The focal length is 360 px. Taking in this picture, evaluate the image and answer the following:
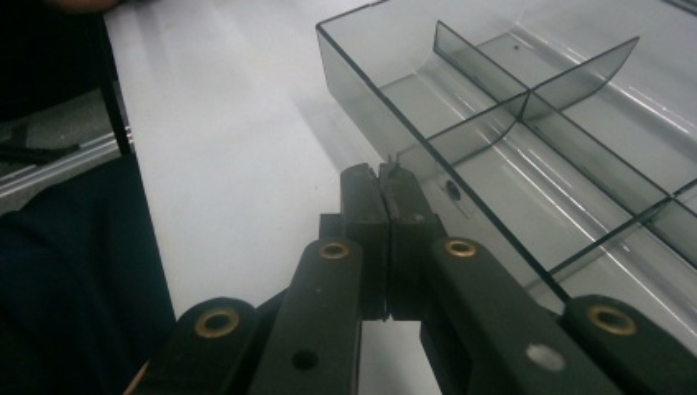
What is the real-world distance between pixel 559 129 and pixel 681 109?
0.178 feet

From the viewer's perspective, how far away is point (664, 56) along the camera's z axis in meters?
0.175

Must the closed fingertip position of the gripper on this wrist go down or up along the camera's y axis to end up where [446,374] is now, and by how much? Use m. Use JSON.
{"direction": "down", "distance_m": 0.026}

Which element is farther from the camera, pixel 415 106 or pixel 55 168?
pixel 55 168

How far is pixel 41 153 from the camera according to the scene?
3.527 feet

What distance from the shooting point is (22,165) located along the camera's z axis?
42.98 inches

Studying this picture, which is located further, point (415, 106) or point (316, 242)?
point (415, 106)

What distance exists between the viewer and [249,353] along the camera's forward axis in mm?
53

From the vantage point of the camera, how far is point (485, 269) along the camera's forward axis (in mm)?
64

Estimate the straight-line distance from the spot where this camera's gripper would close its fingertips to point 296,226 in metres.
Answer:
0.042

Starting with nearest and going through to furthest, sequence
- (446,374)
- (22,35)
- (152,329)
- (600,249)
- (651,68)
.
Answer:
(446,374) → (600,249) → (651,68) → (152,329) → (22,35)

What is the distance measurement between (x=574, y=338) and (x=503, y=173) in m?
0.100

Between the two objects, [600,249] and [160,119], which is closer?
[600,249]

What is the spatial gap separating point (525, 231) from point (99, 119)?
1.388 meters

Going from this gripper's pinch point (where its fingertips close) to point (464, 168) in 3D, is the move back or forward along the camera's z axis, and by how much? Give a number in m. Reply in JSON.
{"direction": "forward", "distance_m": 0.036}

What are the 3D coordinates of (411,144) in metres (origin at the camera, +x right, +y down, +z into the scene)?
(0.018, -0.015, 0.098)

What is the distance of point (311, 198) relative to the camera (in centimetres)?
14.9

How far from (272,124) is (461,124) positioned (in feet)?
0.297

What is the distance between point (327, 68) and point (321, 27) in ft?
0.059

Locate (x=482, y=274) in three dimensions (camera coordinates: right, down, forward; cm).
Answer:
(2.4, 1.4, 6.3)

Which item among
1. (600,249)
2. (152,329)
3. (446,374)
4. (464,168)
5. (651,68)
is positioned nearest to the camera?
(446,374)

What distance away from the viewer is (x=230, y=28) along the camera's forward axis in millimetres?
226

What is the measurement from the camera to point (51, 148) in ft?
3.610

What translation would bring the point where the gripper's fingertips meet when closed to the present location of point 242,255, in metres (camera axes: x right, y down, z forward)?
(-0.049, 0.016, 0.025)

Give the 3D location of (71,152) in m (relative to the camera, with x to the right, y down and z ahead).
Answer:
(-0.857, -0.140, 1.100)

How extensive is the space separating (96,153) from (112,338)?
1.096 m

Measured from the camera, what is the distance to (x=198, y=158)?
0.167 metres
